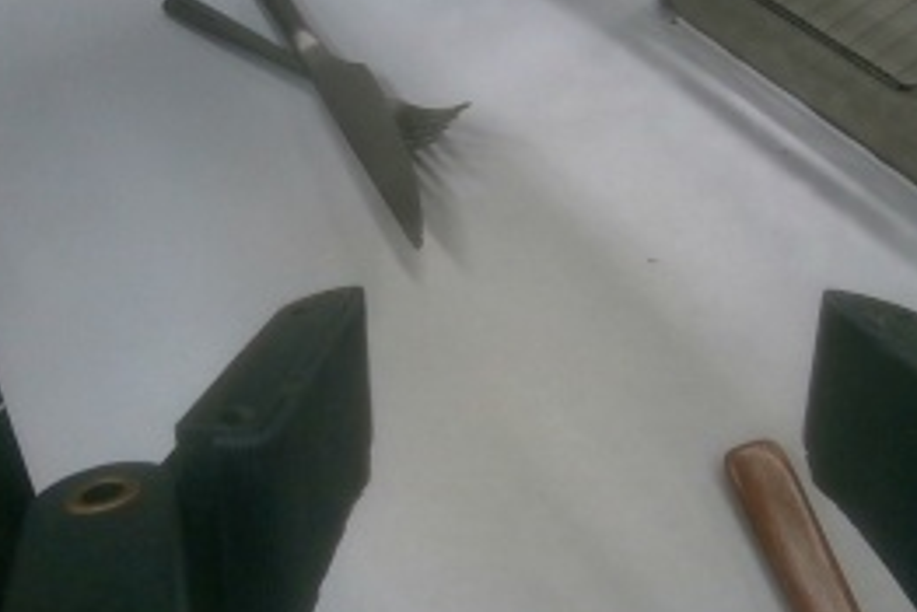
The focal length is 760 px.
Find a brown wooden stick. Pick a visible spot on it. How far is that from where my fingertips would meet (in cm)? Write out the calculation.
Where the fingertips would meet: pixel (580, 345), depth ≈ 11.2 cm
Brown wooden stick: pixel (761, 470), depth ≈ 18.7 cm
Ahead = object depth − fingertip depth = 18.7 − 11.2 = 7.5 cm
Right of the fingertips ≈ 5.1 cm
Down from the fingertips ≈ 3.7 cm
Straight-line distance = √(ahead² + right² + down²) = √(7.5² + 5.1² + 3.7²) = 9.8 cm
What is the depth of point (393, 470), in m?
0.21
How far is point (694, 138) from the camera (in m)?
0.25
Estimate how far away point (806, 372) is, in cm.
20.6
